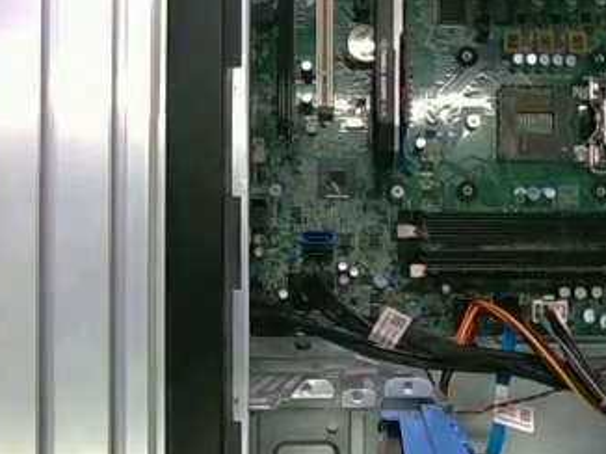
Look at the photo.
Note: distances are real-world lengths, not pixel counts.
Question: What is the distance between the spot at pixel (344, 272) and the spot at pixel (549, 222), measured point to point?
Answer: It's about 4.6 in.

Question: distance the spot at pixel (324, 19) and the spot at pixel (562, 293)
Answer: My estimate is 7.7 in.

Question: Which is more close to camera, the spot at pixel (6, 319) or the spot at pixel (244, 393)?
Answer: The spot at pixel (244, 393), it seems.

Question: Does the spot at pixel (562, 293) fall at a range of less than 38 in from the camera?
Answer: Yes

